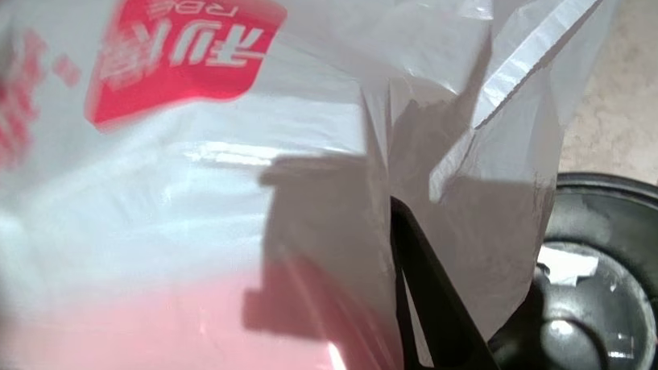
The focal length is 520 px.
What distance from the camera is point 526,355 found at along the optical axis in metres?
0.550

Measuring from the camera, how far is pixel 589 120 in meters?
0.595

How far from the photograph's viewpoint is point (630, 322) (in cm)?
51.8

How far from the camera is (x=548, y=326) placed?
0.551 meters

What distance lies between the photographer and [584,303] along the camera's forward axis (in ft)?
1.780

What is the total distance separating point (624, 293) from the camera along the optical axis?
525 mm

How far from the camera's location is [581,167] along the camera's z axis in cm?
58.7

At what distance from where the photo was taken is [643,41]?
588 millimetres
